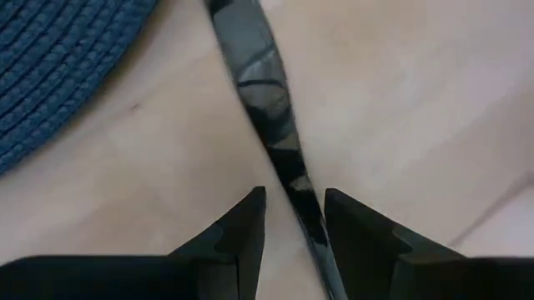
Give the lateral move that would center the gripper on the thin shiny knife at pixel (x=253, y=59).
1.6 cm to the left
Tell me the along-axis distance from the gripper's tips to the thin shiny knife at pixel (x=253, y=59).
about 1.6 cm
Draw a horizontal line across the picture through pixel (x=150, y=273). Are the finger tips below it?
no
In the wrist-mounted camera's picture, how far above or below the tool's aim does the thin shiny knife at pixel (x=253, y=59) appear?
5.2 cm up
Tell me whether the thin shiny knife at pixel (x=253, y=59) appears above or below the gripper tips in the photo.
above
